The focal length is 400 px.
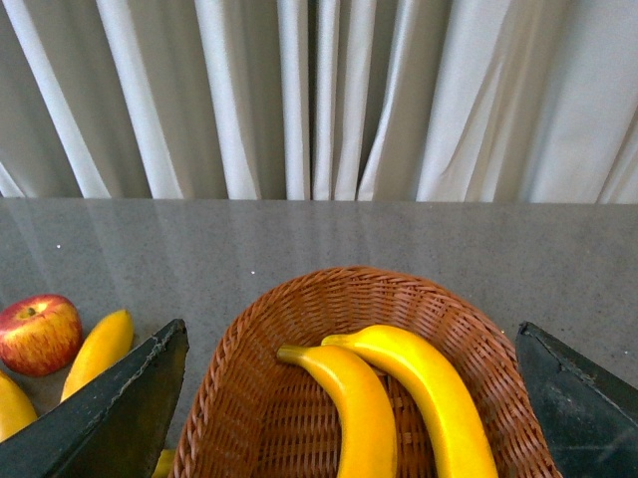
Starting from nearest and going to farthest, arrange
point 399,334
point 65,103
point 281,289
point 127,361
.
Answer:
point 127,361 < point 399,334 < point 281,289 < point 65,103

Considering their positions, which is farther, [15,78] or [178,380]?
[15,78]

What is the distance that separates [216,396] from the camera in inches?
11.14

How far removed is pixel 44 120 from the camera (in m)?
0.649

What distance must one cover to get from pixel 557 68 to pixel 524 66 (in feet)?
0.182

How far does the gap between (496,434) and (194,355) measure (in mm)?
275

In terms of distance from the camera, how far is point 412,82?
561mm

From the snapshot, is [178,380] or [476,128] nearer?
[178,380]

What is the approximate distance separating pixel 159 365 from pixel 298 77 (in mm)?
527

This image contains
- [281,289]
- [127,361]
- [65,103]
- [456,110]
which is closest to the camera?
[127,361]

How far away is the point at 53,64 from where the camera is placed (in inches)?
22.03

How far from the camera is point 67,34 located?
1.859 ft

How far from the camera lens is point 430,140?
0.600 m

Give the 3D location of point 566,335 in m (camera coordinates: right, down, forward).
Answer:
(0.259, 0.096, 0.411)

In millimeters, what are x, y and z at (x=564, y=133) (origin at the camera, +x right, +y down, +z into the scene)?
(364, -162, 583)

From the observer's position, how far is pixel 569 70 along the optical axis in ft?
1.776

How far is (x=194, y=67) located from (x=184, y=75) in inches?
0.83

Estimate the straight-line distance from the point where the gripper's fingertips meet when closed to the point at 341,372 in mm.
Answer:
222

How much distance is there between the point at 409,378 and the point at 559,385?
0.800ft

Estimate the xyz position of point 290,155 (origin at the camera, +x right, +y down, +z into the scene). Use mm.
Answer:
(-44, -137, 622)

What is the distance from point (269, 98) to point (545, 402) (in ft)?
1.944

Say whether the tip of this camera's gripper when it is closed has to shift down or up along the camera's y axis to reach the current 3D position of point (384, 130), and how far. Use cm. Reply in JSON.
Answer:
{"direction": "up", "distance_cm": 18.7}

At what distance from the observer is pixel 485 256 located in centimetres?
53.2

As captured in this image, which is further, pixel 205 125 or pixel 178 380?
pixel 205 125

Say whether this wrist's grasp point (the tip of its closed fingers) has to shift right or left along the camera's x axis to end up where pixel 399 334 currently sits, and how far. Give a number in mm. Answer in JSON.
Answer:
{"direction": "right", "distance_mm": 61}

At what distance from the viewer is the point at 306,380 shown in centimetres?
34.7

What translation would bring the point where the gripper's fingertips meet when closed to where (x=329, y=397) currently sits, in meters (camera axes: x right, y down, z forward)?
(0.001, 0.107, 0.231)
